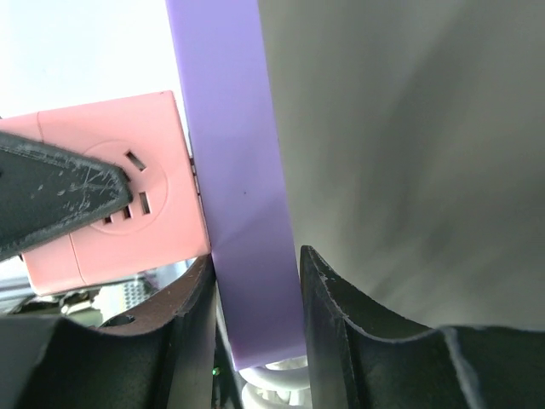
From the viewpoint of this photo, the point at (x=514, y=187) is 10.9 cm away.
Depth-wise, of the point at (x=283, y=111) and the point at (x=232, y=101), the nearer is the point at (x=232, y=101).
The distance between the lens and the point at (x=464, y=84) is 12.1 cm.
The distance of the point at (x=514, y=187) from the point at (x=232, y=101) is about 9.8 cm.
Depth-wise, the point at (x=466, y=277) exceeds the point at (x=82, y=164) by 3.0 cm.
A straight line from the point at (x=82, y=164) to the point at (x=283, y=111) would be 15.5 cm long.
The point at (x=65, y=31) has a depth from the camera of 39.2 cm.
